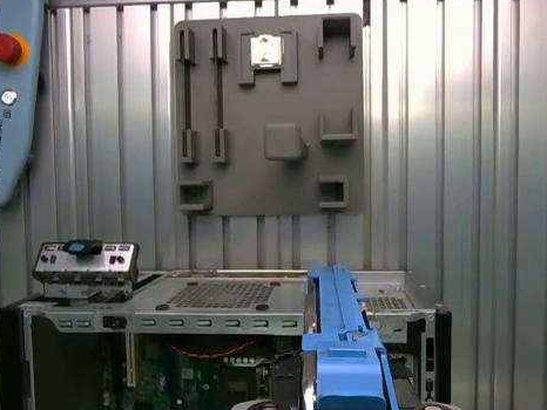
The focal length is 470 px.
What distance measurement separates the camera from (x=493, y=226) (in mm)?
492

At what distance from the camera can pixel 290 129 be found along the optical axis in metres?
0.371

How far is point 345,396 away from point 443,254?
424 mm

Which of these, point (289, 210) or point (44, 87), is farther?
point (44, 87)

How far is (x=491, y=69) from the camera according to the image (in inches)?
19.06

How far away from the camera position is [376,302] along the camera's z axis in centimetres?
38.6

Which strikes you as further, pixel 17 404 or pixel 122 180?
pixel 122 180

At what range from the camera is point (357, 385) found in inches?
4.51

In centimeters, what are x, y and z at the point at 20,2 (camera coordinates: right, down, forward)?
(-27.0, -21.7, 50.8)

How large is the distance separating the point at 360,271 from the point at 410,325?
6.44 inches

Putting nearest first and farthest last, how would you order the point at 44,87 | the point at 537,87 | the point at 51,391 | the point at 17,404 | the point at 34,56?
the point at 17,404, the point at 51,391, the point at 537,87, the point at 34,56, the point at 44,87

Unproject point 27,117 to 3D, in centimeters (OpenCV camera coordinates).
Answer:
(-26.6, -9.5, 51.6)

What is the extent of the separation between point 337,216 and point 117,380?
31.0 centimetres

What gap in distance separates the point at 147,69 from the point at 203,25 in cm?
8.2

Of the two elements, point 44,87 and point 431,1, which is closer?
point 431,1

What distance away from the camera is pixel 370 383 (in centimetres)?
11.5

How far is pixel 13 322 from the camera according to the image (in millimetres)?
382

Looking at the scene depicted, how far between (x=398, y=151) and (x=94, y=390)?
0.425 meters

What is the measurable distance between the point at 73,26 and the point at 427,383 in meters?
0.522

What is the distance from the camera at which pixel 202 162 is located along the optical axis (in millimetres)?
519

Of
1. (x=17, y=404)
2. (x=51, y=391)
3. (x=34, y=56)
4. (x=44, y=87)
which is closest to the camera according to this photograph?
(x=17, y=404)

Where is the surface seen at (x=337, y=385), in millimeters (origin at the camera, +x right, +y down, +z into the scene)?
(16, 45, 115)

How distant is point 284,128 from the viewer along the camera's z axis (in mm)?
372
